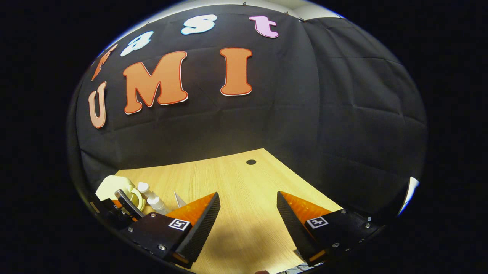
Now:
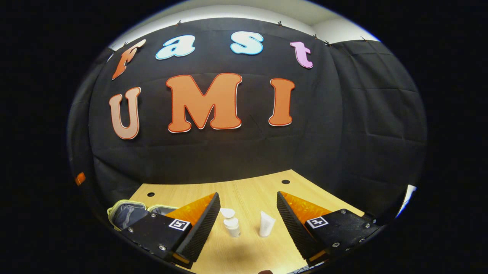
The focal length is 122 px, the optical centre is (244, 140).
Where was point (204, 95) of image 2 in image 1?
[151, 75]
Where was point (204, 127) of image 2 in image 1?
[153, 105]
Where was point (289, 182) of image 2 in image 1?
[255, 162]
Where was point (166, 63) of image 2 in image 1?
[127, 57]
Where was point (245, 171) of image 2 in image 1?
[204, 150]
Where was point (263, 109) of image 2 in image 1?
[213, 80]
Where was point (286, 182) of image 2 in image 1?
[252, 162]
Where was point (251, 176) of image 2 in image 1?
[212, 155]
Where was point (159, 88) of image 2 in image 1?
[120, 78]
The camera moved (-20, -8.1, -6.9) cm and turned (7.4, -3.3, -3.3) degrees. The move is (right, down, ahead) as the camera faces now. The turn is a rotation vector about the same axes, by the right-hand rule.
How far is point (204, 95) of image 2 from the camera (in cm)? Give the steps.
Same point in image 1: (151, 75)
Lens distortion: too large to triangulate
Estimated depth ≈ 49.1 cm
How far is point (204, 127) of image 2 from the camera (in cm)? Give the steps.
Same point in image 1: (153, 105)
Lens distortion: too large to triangulate
Estimated depth ≈ 55.3 cm
